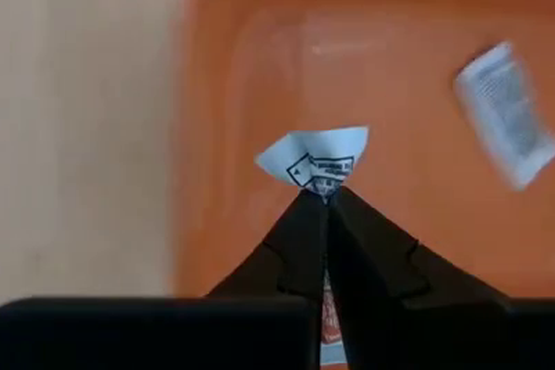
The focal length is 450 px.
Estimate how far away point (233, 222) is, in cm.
18.7
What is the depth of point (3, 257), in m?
0.18
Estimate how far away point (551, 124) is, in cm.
20.1
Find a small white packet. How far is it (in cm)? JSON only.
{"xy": [522, 146], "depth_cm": 19.9}
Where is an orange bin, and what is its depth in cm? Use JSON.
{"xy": [338, 27], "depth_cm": 18.6}
